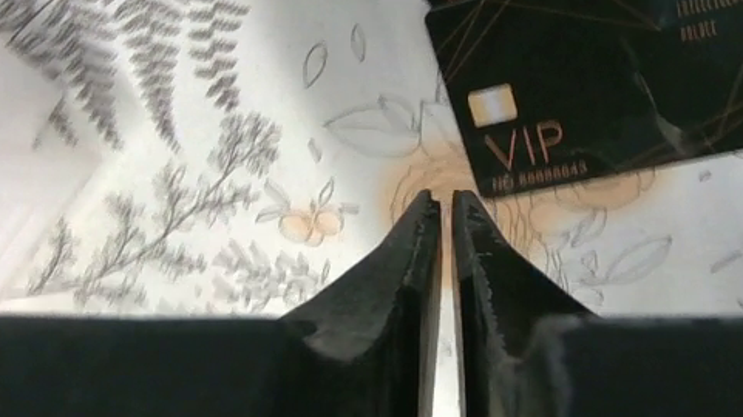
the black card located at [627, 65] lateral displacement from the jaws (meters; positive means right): 0.044
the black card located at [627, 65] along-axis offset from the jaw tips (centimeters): 3.2
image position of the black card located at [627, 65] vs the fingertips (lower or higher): higher
